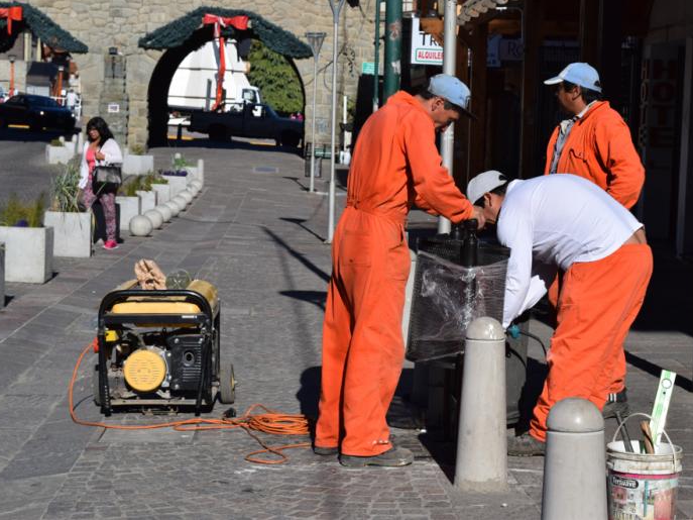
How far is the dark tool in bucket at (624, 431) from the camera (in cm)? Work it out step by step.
Opposite edges: (620, 411), (627, 451)
Physical span ≈ 16.4 cm
Span in the image = sqrt((627 - 620)^2 + (451 - 411)^2) = 41 px
Focal length ≈ 1380 px
Depth = focal length * physical span / span in the image = 1380 * 16.4 / 41 = 552.0 cm
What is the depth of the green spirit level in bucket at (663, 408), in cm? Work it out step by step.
Opposite edges: (669, 370), (653, 444)
Physical span ≈ 30.6 cm
Span in the image = sqrt((669 - 653)^2 + (444 - 370)^2) = 76 px
Depth = focal length * physical span / span in the image = 1380 * 30.6 / 76 = 555.6 cm
